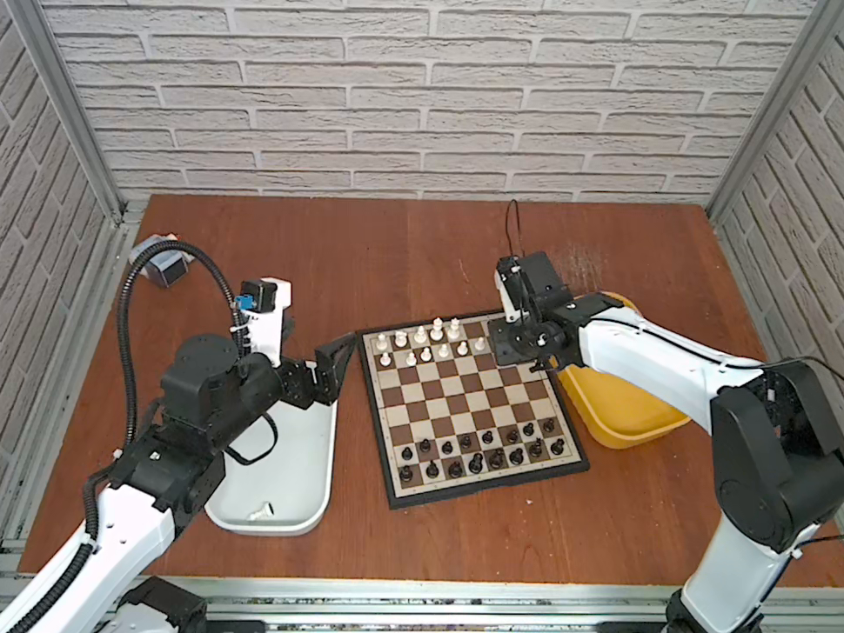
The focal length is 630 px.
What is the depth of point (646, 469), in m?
0.919
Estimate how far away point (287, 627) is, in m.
0.782
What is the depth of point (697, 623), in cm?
65.7
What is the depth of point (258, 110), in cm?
112.2
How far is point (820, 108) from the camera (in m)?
0.999
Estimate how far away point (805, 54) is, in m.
0.998
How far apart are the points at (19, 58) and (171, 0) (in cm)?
24.8
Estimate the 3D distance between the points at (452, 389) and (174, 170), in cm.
68.2
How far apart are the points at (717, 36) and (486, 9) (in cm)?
38.3
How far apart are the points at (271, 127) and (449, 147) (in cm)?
33.0
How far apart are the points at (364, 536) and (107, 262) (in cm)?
70.6
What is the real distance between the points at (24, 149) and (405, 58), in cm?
61.5
